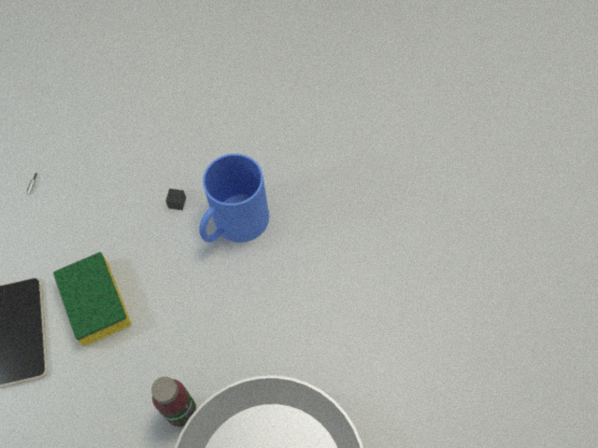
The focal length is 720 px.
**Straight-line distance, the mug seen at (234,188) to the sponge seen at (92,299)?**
~26.2 cm

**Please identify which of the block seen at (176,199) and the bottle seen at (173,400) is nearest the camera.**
The bottle is closer to the camera.

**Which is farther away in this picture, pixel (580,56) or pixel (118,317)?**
Probably pixel (580,56).

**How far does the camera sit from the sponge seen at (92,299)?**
Somewhere near 100.0 cm.

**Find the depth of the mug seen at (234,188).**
It's roughly 108.6 cm from the lens.

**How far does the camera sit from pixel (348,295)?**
The camera is 102.5 cm from pixel (348,295).

